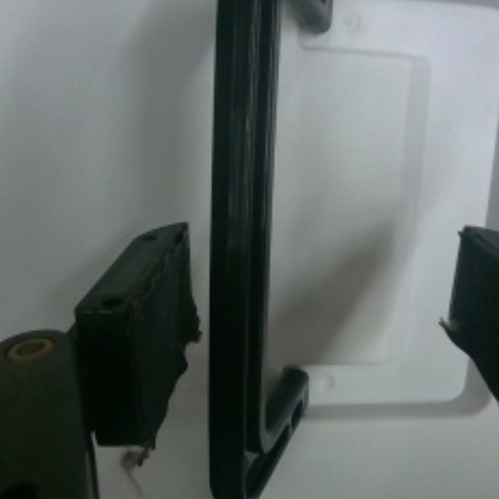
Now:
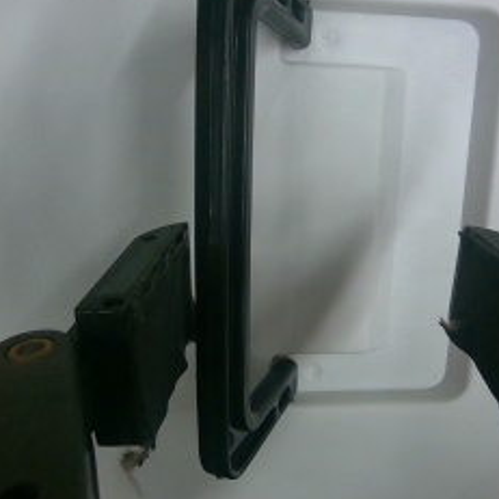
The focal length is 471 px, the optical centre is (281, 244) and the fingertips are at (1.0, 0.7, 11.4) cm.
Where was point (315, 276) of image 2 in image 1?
[332, 284]
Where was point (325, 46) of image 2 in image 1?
[345, 31]
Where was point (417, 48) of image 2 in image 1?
[445, 37]
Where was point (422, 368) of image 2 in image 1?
[440, 380]
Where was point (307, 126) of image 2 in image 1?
[325, 119]
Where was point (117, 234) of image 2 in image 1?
[116, 235]
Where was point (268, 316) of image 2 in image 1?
[283, 327]
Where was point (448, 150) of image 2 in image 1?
[474, 148]
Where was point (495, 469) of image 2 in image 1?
out of view
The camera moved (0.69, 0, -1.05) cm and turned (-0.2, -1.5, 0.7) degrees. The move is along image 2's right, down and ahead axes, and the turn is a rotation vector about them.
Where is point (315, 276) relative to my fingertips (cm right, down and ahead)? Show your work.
Same point in image 1: (332, 284)
Lens distortion: small
Corrected for the turn = (332, 284) rotated by (0.2, 1.5, -0.7) degrees = (345, 282)
Parallax in x = 345 - 315 = 30 px
Pixels from centre = 345 - 281 = 64 px
Depth = (focal length * move right - pixels from centre * move ahead) / parallax = (471 * 0.69 - 64 * (-1.05)) / 30 = (324.99 - (-67.2)) / 30 = 392.19 / 30 = 13.1 cm
Right of the camera = (x - centre x) * depth / focal length = (315 - 281) * 13.1 / 471 = 0.9 cm
Down from the camera = (y - centre y) * depth / focal length = (276 - 244) * 13.1 / 471 = 0.9 cm
Offset = (right, down, depth) - fingertips = (0.9, 0.9, 13.1) - (1.0, 0.7, 11.4) = (-0.1, 0.2, 1.7) cm
Would closing now pinch that exact spot? no
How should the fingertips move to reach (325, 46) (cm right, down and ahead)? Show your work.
Same point in image 1: (345, 31)
Lens distortion: small
Corrected for the turn = (345, 31) rotated by (0.2, 1.5, -0.7) degrees = (355, 27)
Parallax in x = 355 - 325 = 30 px
Pixels from centre = 355 - 281 = 74 px
Depth = (focal length * move right - pixels from centre * move ahead) / parallax = (471 * 0.69 - 74 * (-1.05)) / 30 = (324.99 - (-77.7)) / 30 = 402.69 / 30 = 13.4 cm
Right of the camera = (x - centre x) * depth / focal length = (325 - 281) * 13.4 / 471 = 1.3 cm
Down from the camera = (y - centre y) * depth / focal length = (46 - 244) * 13.4 / 471 = -5.6 cm
Offset = (right, down, depth) - fingertips = (1.3, -5.6, 13.4) - (1.0, 0.7, 11.4) = (0.3, -6.3, 2.0) cm
Would closing now pinch that exact spot? no
